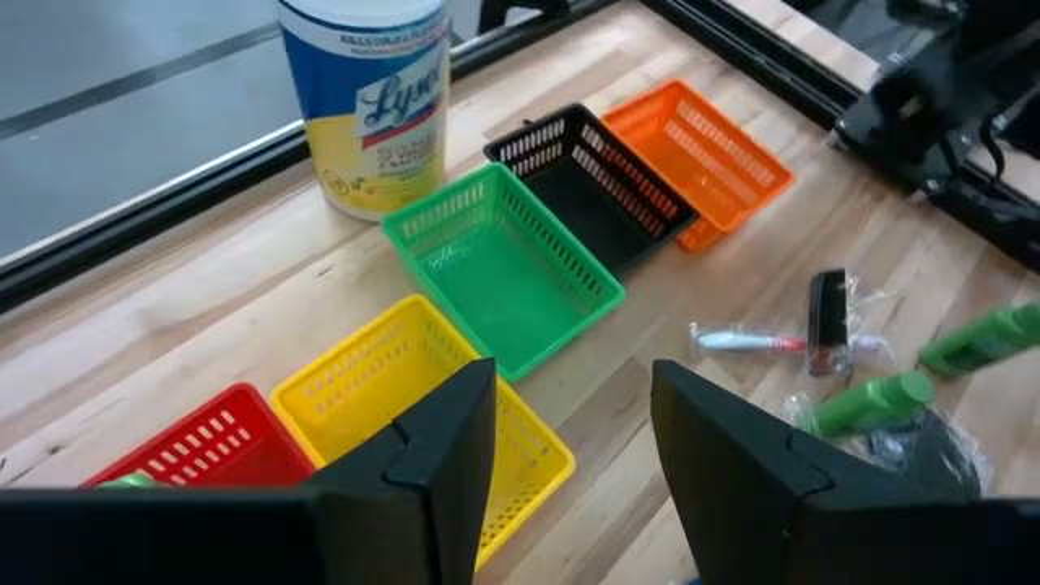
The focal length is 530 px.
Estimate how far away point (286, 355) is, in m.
0.380
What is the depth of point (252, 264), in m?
0.410
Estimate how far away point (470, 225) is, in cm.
44.5
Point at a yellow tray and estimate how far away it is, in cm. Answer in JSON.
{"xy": [392, 363], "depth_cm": 37.6}
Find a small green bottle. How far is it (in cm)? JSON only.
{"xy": [998, 335], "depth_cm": 40.4}
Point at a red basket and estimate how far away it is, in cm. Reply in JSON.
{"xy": [229, 446], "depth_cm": 32.8}
